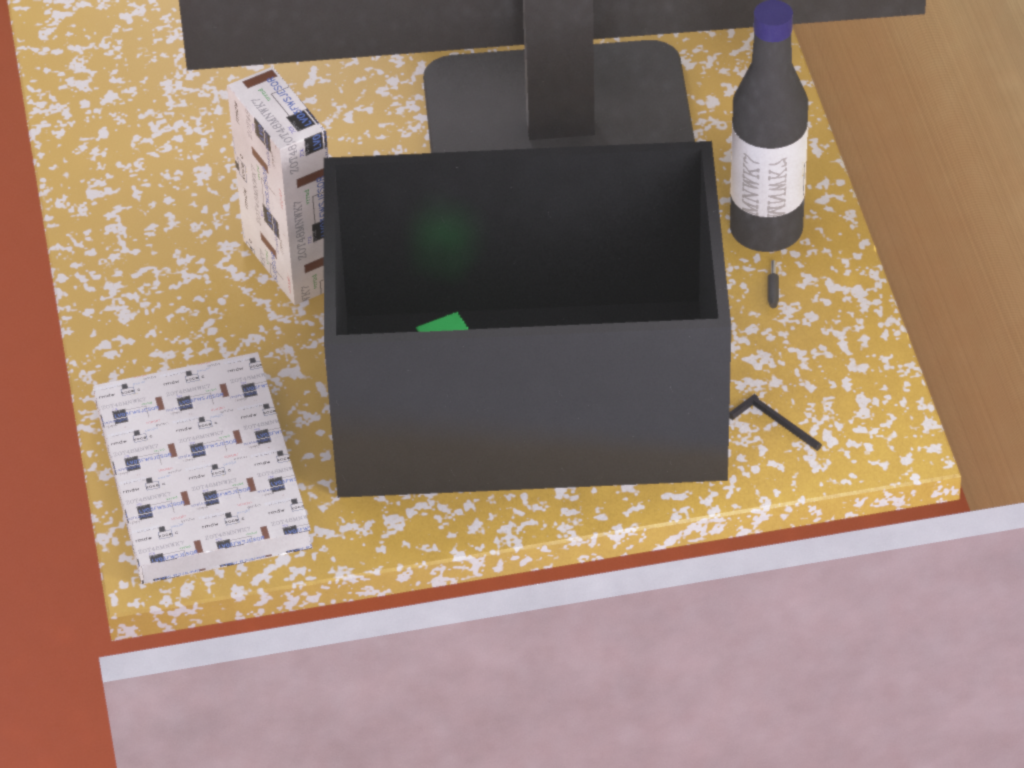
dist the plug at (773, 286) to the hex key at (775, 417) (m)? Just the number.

0.14

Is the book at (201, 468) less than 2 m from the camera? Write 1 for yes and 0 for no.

0

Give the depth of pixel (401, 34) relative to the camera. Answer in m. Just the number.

3.13

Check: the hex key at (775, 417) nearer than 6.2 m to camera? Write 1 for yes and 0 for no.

1

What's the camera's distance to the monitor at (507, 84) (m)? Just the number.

3.24

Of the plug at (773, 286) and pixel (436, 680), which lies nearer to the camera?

pixel (436, 680)

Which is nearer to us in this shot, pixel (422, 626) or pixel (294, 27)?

pixel (422, 626)

